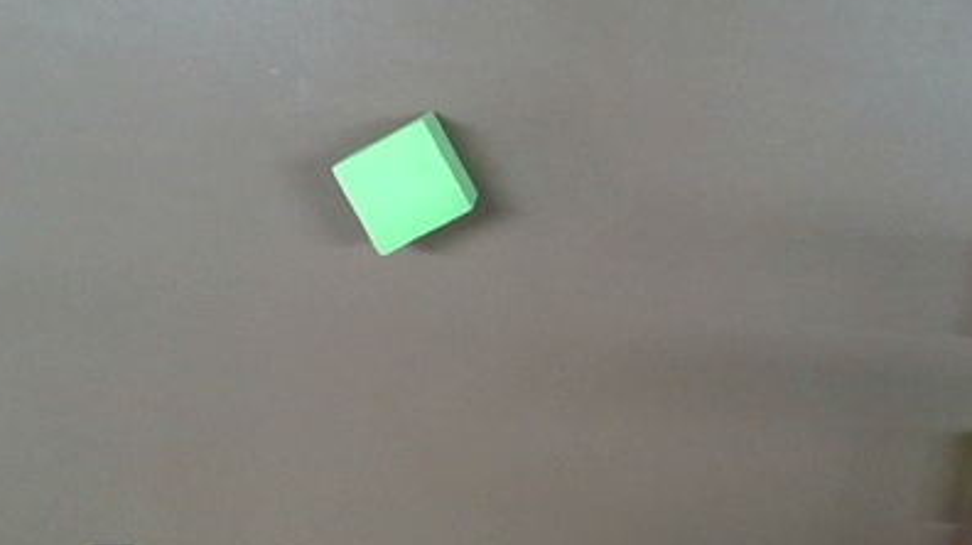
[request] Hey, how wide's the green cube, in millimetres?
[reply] 66 millimetres
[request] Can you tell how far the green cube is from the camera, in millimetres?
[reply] 542 millimetres
